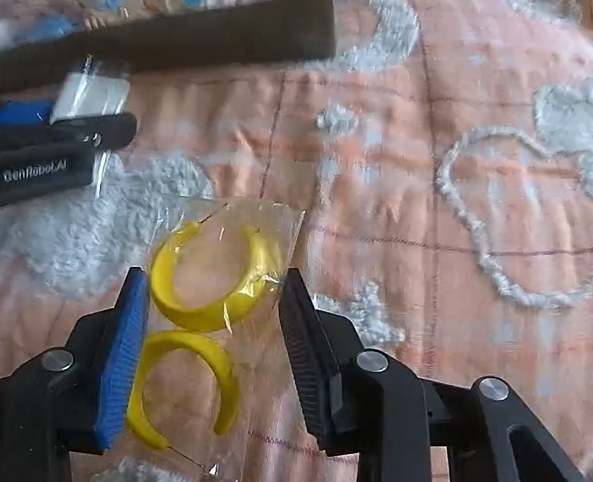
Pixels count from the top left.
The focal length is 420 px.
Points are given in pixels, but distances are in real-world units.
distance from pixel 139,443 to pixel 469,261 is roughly 14 cm
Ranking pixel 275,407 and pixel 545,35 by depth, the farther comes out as pixel 545,35.
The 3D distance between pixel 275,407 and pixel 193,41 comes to 19 cm.
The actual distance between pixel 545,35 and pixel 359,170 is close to 17 cm.
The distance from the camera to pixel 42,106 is 19 cm.
